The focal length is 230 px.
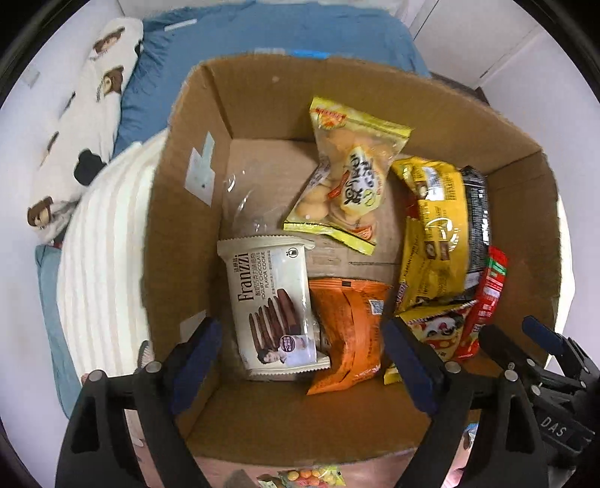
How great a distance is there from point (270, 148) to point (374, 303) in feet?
0.54

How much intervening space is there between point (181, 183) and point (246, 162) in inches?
3.49

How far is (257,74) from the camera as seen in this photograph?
0.383 ft

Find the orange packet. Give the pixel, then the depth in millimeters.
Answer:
[348, 333], 160 millimeters

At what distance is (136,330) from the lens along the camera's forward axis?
0.653ft

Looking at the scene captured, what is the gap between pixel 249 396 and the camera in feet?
0.52

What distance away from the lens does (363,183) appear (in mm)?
153

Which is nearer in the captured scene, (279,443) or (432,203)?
(279,443)

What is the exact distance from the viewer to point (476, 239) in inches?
6.81

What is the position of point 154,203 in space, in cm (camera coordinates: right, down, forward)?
(-7.2, -2.4, 9.6)

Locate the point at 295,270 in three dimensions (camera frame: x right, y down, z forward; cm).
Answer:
(-0.4, 1.2, 16.5)

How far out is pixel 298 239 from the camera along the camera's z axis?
0.17 meters

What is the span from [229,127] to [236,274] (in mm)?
127

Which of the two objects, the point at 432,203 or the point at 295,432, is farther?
the point at 432,203

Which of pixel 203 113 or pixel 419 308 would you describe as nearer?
pixel 203 113

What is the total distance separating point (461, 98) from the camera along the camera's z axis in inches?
4.35

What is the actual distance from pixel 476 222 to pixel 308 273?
170 millimetres

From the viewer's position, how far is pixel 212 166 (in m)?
0.16
